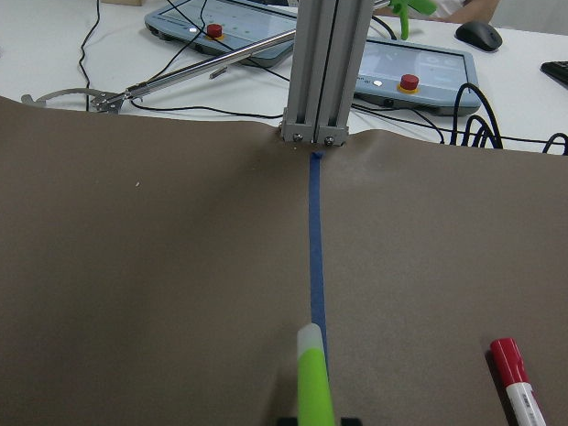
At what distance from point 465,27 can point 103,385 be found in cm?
103.2

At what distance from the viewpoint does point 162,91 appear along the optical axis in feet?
2.311

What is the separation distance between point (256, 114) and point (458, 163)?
0.344 m

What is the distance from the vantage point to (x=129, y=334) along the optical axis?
0.914 feet

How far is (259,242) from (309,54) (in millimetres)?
174

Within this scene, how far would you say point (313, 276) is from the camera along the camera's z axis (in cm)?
32.6

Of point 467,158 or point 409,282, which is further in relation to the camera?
point 467,158

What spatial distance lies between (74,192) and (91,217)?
0.037 meters

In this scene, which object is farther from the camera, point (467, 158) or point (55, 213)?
point (467, 158)

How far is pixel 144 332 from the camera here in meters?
0.281

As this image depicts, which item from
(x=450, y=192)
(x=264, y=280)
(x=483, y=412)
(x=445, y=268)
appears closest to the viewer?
(x=483, y=412)

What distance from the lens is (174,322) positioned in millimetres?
289

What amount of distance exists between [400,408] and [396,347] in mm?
41

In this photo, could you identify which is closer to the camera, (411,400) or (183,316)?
(411,400)

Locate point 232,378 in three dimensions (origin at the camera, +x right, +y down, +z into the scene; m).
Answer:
(-0.032, 0.104, 0.264)

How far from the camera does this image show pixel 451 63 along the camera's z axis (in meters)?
0.801

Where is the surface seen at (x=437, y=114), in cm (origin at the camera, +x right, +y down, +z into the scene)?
(26.1, -16.7, 72.0)

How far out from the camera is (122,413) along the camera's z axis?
0.244 meters

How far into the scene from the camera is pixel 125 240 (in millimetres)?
335

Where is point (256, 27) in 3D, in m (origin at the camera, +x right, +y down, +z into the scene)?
(-0.054, -0.372, 0.848)

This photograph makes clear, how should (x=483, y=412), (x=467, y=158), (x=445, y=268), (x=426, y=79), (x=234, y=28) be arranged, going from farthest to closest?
(x=234, y=28) → (x=426, y=79) → (x=467, y=158) → (x=445, y=268) → (x=483, y=412)

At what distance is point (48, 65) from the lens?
0.732 metres

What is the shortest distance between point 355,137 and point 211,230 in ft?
0.652
